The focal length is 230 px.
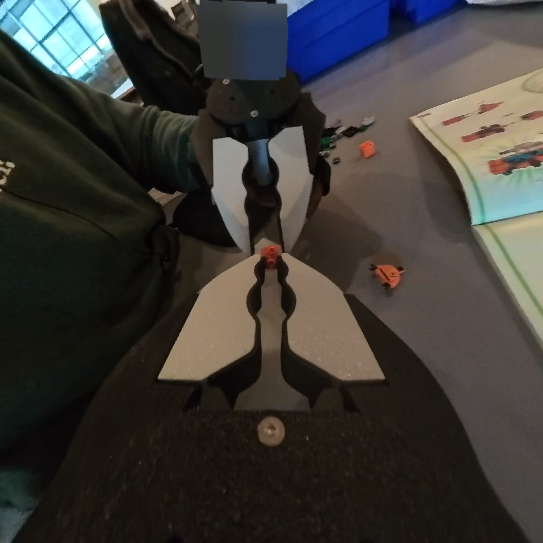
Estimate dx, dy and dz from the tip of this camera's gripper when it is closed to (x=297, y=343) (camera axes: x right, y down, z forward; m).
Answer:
(0.008, 0.032, -0.070)

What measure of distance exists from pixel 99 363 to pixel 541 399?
32.7 centimetres

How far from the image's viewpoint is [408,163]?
0.24m

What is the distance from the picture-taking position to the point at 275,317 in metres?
0.21

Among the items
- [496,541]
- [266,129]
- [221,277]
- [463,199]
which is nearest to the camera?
[496,541]

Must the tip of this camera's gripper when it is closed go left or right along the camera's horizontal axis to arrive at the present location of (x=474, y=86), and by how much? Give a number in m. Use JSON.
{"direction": "right", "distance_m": 0.237}

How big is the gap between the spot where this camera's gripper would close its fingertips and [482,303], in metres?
0.14

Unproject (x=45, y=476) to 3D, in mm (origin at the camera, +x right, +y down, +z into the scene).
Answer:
(-224, 203, 226)

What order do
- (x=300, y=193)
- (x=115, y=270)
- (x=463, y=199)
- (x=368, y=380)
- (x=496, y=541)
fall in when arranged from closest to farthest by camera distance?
(x=496, y=541) < (x=368, y=380) < (x=300, y=193) < (x=463, y=199) < (x=115, y=270)

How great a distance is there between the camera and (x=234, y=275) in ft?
0.35

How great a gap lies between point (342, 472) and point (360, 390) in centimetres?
2.1

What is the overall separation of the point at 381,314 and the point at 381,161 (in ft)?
0.62

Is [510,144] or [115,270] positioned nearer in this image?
[510,144]

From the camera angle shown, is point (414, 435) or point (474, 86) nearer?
point (414, 435)

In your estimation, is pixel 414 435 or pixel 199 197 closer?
pixel 414 435

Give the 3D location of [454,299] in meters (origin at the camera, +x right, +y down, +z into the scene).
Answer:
(0.129, 0.020, 0.160)

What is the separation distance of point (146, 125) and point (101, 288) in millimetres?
258

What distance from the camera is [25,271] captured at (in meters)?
0.19

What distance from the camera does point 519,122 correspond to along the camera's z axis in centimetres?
19.0

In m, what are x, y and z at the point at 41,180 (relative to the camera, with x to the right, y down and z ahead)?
(-0.229, -0.091, 0.227)

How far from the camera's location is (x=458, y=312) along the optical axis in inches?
6.14

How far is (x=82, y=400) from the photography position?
0.22m

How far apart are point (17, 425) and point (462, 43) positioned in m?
0.67

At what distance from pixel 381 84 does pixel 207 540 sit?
0.49 meters

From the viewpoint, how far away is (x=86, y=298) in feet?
0.73

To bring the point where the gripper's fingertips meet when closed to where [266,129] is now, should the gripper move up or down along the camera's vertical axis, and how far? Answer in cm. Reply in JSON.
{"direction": "up", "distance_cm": 10.2}

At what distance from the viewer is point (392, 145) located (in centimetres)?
26.9
